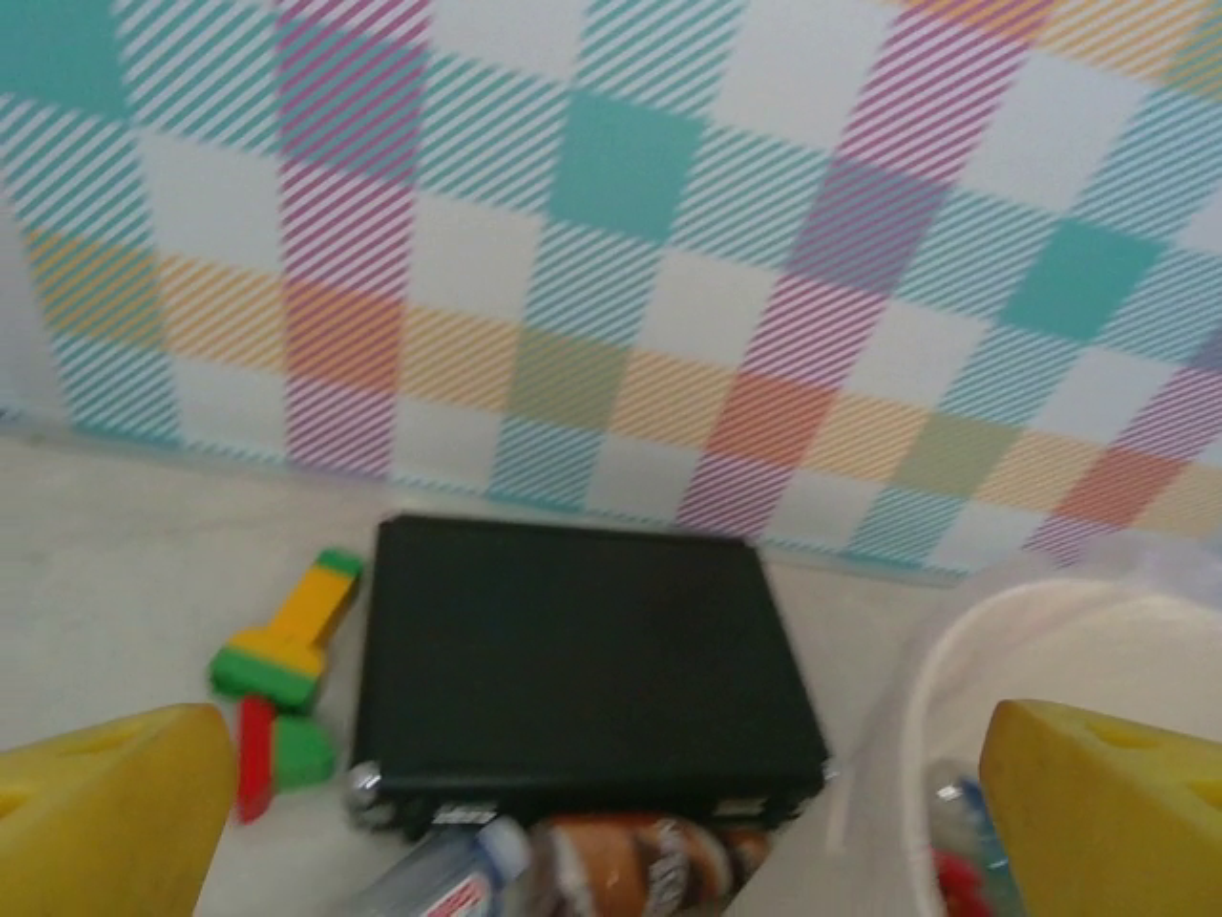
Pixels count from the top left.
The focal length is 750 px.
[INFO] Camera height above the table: 18.6 inches.
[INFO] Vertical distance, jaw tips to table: 15.3 inches.
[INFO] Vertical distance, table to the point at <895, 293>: 10.2 inches.
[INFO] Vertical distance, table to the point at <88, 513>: 0.0 inches.
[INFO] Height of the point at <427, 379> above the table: 3.9 inches.
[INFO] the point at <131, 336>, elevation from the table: 3.4 inches.
